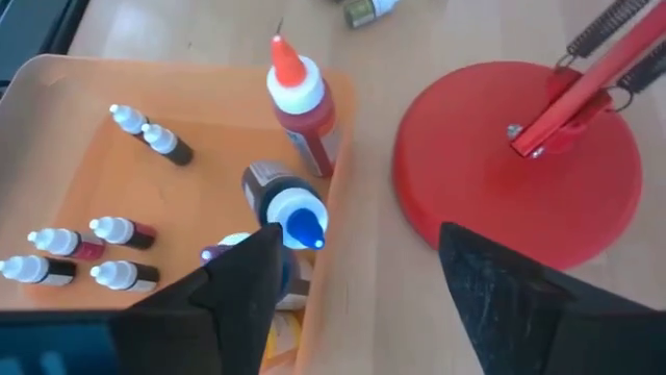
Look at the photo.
<question>Need to align with the bottle at pixel (299, 90): what's my horizontal and vertical correction? Answer in inches.</question>
<answer>Left: 1.1 inches / up: 1.6 inches</answer>
<question>How far in front of the end effector tip, along its axis, is the white cap at pixel (54, 240)? Answer in inches.</question>
<answer>Around 3.9 inches</answer>
<question>The white cap at pixel (54, 240), left or right of the fingertips, and how much? Answer in inches.</question>
<answer>Left: 7.7 inches</answer>
<question>Estimate how much forward motion is left before the fingertips come level with the bottle at pixel (299, 90). Answer in inches.</question>
<answer>Around 3.1 inches</answer>
